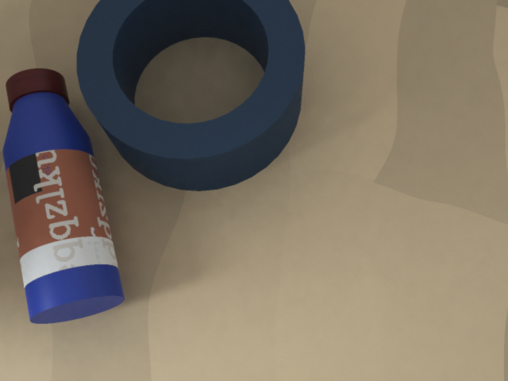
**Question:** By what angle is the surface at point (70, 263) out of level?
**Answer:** around 17 degrees

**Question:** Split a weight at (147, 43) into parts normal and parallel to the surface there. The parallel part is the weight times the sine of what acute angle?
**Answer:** around 90 degrees

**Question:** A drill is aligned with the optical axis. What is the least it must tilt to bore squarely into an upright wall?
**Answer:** around 72 degrees

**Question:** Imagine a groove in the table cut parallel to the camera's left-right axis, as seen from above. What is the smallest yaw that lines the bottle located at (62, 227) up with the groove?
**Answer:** around 74 degrees

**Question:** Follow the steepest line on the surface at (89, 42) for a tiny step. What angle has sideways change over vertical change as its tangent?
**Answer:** around 90 degrees

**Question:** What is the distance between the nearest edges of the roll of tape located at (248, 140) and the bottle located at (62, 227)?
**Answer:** around 0.8 centimeters

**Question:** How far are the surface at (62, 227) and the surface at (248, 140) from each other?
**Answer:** around 9.3 centimeters

